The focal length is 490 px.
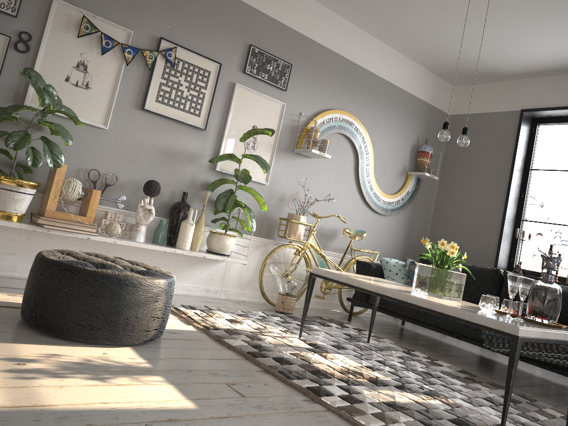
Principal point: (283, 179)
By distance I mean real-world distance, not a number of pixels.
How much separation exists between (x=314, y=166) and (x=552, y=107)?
269 centimetres

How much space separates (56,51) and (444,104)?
4594 mm

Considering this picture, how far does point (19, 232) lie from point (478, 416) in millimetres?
3060

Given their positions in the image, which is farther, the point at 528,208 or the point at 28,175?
the point at 528,208

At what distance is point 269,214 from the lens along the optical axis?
468cm

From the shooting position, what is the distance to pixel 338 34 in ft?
16.7

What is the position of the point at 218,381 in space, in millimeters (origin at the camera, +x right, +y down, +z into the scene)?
(-285, 884, 2143)

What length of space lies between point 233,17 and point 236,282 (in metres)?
2.38

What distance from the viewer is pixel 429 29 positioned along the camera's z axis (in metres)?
4.97

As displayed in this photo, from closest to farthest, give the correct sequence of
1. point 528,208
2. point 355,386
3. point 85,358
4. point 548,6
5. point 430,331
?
point 85,358, point 355,386, point 548,6, point 430,331, point 528,208

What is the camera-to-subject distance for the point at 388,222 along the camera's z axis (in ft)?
18.8

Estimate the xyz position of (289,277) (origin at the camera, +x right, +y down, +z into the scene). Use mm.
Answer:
(45, 828, 4164)

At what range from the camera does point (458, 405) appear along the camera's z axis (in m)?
2.52

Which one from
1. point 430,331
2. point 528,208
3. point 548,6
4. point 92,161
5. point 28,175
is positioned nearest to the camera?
point 28,175

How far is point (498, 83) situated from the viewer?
5.91 metres

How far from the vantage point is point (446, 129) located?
3.12 m

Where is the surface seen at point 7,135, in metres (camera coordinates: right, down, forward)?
(-1.73, -0.27, 3.08)

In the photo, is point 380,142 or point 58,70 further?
point 380,142

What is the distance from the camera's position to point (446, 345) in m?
4.49

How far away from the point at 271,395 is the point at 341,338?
162 cm

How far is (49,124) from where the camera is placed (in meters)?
3.12

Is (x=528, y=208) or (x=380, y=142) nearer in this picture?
(x=380, y=142)

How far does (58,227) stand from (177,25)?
187 cm
